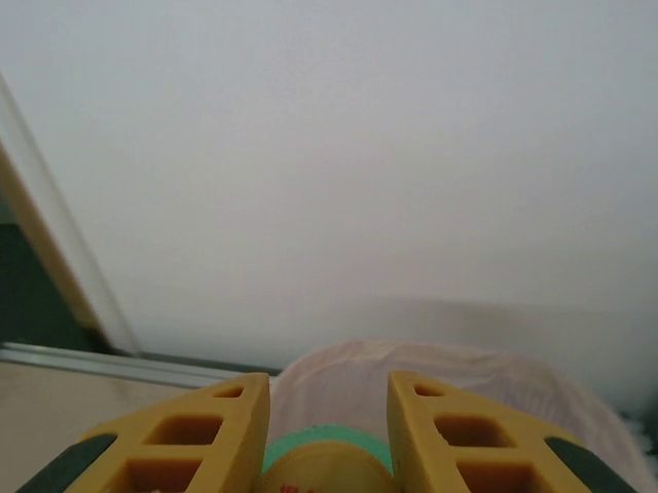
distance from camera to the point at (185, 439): 2.9 inches.
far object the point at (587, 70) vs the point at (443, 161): The point at (443, 161).
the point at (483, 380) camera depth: 12.9 inches.
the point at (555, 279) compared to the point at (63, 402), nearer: The point at (555, 279).
